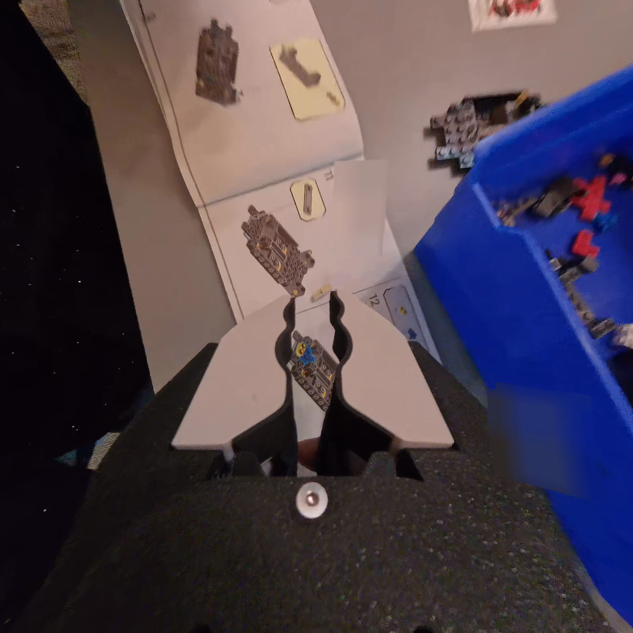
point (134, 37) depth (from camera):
0.198 m
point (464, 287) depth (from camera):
0.148 m
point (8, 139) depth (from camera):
0.186 m
